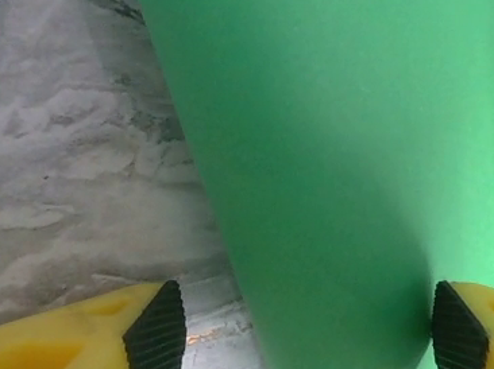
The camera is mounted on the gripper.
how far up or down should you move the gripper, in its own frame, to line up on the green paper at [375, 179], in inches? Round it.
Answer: up by 1 in
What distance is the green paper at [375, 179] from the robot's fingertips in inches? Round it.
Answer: 1 in
